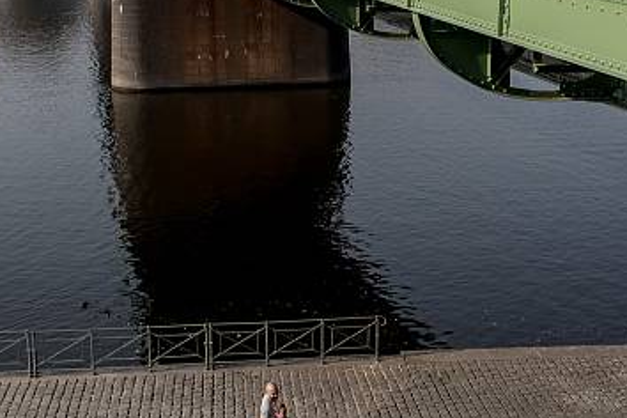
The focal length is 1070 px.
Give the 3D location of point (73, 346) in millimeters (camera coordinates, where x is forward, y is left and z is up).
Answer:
(24455, 5393, -3074)

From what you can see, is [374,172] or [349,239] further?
[374,172]

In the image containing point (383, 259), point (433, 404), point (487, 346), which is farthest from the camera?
point (383, 259)

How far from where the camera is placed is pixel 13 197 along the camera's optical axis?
39.4 metres

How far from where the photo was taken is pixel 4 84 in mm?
61763

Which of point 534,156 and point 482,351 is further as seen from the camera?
point 534,156

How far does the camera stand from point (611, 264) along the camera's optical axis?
3113 centimetres

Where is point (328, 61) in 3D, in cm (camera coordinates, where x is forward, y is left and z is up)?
(5731, -82, 801)

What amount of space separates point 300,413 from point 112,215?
2007 cm

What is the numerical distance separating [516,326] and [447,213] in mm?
9748

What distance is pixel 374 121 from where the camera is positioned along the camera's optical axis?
51297mm

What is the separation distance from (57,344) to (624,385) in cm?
1403

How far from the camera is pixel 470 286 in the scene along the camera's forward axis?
30.1 m

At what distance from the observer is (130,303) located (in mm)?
30229

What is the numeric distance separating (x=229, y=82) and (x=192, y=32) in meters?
3.39

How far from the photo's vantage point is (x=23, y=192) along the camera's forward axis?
40222 millimetres

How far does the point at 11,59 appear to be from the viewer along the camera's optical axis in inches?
2778

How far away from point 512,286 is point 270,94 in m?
29.4

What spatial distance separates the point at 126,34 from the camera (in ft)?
189

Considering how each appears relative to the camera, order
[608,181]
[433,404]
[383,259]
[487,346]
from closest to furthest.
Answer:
[433,404], [487,346], [383,259], [608,181]

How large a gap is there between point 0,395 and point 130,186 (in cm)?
2181

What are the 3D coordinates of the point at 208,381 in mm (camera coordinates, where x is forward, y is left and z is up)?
(20560, 1991, -3267)

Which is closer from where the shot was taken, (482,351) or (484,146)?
(482,351)
